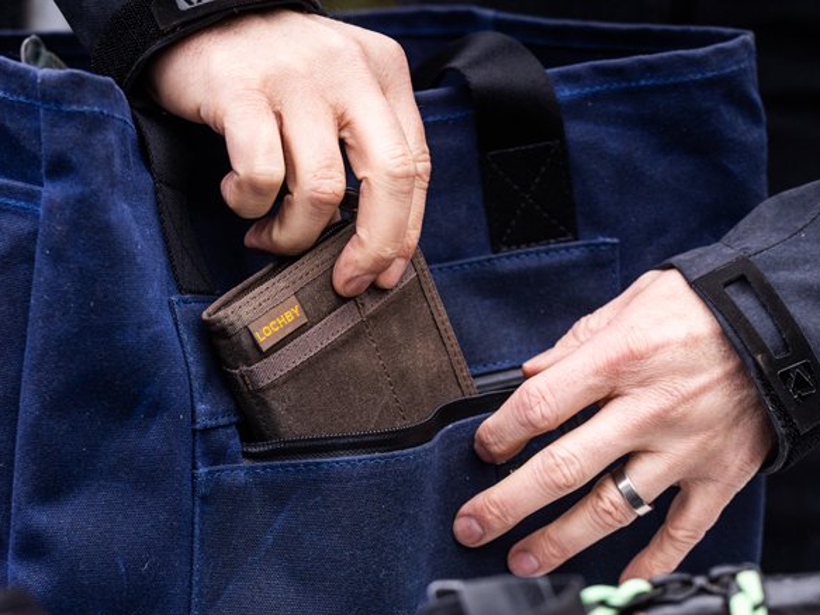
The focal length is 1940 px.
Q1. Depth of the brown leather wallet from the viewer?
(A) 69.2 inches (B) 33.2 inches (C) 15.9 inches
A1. B

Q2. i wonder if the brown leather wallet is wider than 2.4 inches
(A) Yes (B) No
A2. A

